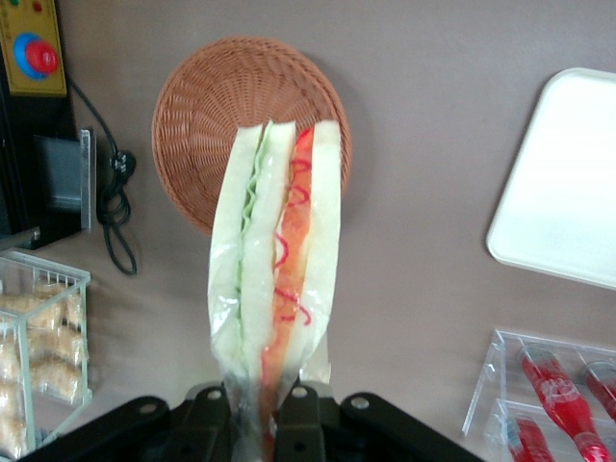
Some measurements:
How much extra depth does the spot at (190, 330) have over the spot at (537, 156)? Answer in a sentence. Taking the spot at (537, 156) as the reference, the spot at (190, 330) is farther away by 20.9 cm.
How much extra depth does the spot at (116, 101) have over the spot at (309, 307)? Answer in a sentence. Taking the spot at (309, 307) as the reference, the spot at (116, 101) is farther away by 45.2 cm.
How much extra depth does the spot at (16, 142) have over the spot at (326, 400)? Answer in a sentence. Taking the spot at (326, 400) as the reference, the spot at (16, 142) is farther away by 39.0 cm.
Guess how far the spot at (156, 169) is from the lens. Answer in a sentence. From where the picture was taken, the spot at (156, 169) is about 55.7 cm away.
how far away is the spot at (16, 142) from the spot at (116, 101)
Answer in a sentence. A string stretched from the spot at (116, 101) to the spot at (16, 142) would measure 15.1 cm.
